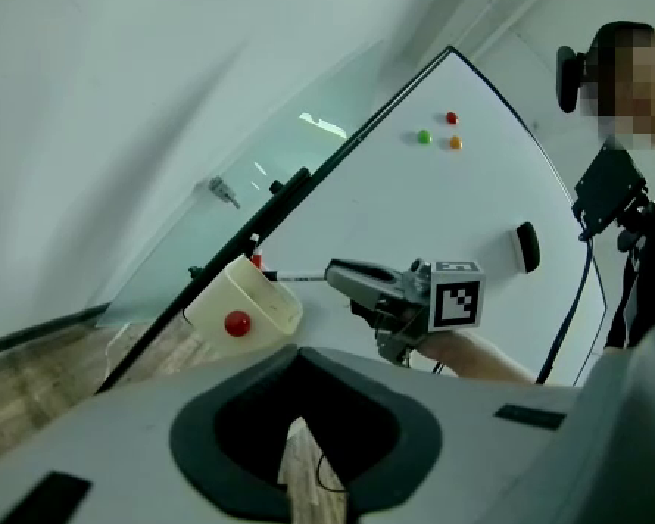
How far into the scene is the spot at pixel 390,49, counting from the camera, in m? 1.159
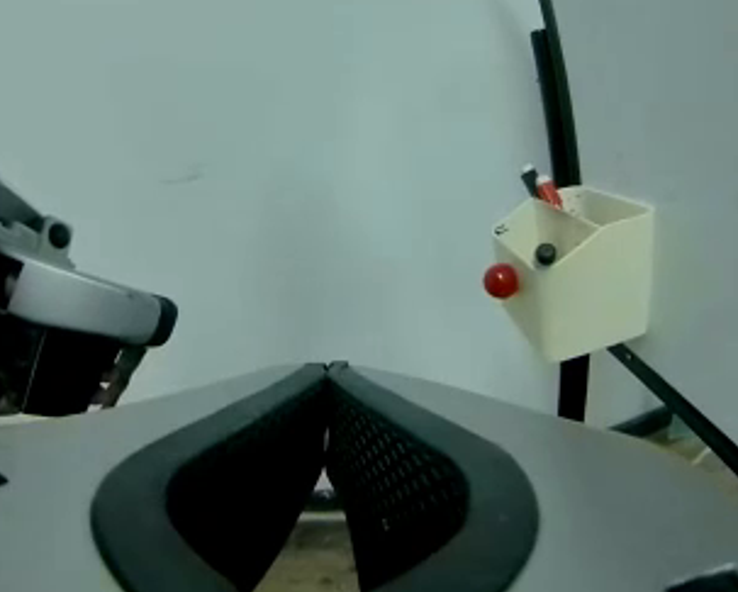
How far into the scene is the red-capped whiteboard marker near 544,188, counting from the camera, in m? 0.320
